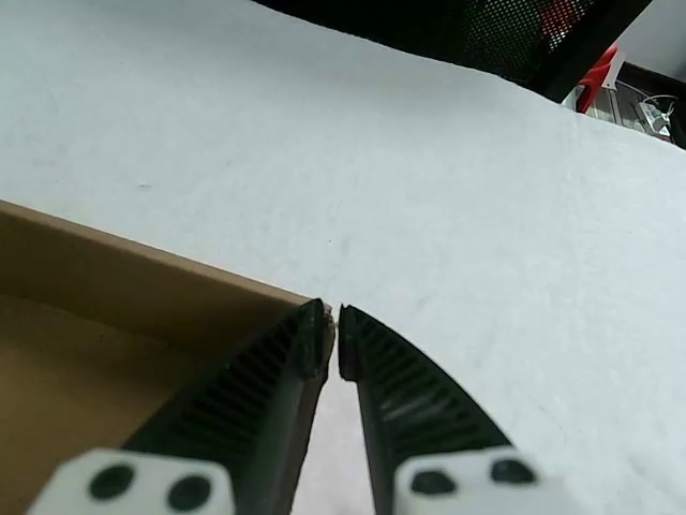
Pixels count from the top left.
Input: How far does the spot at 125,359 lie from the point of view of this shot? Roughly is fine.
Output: approx. 17 cm
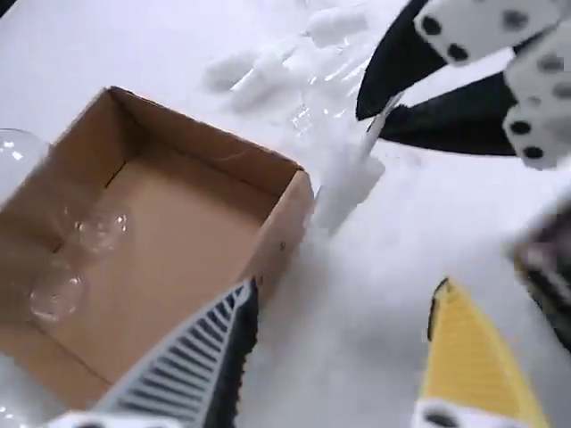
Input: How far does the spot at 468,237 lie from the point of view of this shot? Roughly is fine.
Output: approx. 23 cm
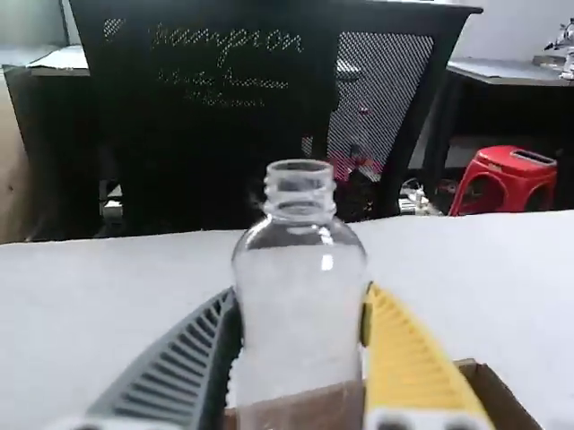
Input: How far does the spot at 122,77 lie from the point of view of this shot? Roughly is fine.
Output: approx. 48 cm
